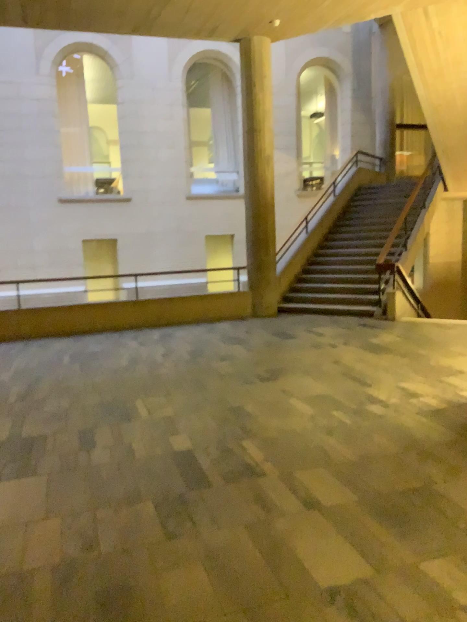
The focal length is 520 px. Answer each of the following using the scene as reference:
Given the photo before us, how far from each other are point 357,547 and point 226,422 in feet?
5.98

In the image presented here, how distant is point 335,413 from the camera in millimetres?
4348

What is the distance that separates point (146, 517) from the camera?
2846mm

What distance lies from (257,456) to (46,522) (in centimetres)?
140

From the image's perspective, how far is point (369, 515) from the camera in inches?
109

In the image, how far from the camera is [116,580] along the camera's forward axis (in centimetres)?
234

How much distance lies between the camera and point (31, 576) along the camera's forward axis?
238 cm

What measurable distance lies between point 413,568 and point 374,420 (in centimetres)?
186

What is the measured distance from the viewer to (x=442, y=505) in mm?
2850

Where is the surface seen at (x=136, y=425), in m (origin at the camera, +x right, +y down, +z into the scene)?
(-0.78, 0.98, 4.21)

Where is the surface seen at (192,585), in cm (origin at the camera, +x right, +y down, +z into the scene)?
(-18, 124, 229)

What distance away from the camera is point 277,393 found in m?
4.89

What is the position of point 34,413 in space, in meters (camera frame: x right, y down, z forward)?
(-1.72, 0.94, 4.50)

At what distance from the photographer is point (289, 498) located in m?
2.99

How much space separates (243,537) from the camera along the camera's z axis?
2.62 m

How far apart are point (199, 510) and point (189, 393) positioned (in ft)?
6.80
